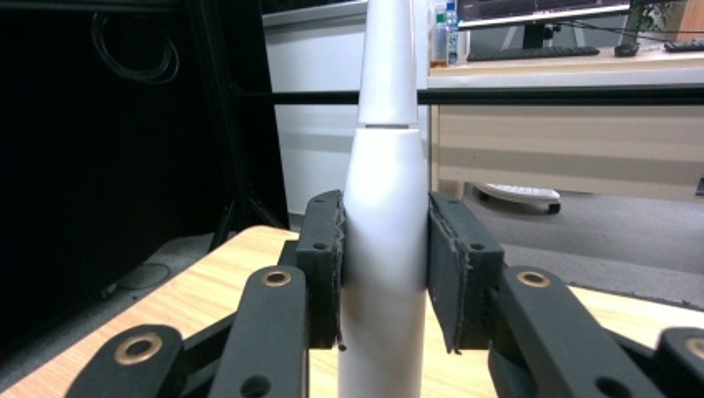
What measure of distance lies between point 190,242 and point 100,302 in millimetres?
391

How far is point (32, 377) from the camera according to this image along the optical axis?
33.2 cm

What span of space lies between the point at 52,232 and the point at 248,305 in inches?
51.41

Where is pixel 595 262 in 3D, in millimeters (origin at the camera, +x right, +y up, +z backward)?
(943, -243, -1378)

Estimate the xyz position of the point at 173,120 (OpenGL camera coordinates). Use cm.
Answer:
(-63.7, 28.8, -129.2)

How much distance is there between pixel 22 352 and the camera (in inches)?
44.68

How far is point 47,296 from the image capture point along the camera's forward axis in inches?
41.84

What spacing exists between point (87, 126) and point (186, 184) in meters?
0.381

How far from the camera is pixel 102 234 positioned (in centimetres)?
115.8

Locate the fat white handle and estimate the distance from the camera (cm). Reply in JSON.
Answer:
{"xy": [382, 274], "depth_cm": 9.4}

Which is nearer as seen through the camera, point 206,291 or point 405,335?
point 405,335

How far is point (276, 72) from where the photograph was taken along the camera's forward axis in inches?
54.46

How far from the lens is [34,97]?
96.5 centimetres

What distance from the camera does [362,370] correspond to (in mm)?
103

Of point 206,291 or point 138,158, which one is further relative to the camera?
point 138,158

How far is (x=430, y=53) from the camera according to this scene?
4.146 ft

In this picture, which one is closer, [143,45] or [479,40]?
[143,45]

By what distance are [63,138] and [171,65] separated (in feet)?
1.378
